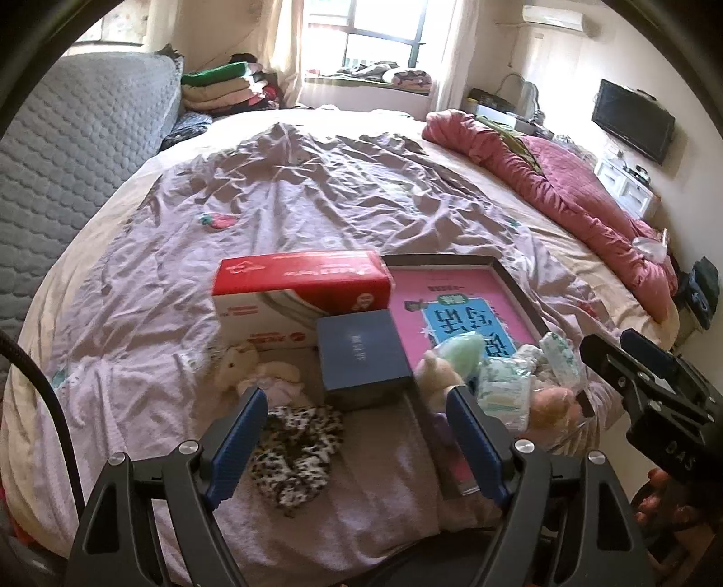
From where the picture was taken, pixel [358, 90] is about 2.100 m away.
From where the picture was taken, pixel [415, 344] is about 0.307 m away.
From where the picture was taken, pixel [539, 450] is about 0.066 m away.
From where the picture was taken, pixel [236, 351] is about 0.236 m away.
